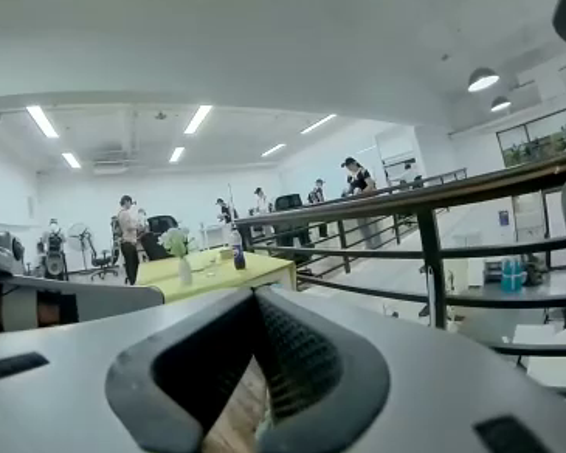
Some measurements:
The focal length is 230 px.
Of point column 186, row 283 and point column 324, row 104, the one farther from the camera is point column 324, row 104.
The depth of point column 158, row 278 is 4 ft.
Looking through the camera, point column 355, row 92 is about 10 ft away.
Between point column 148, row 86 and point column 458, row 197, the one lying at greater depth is point column 148, row 86.
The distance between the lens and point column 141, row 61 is 5 ft.
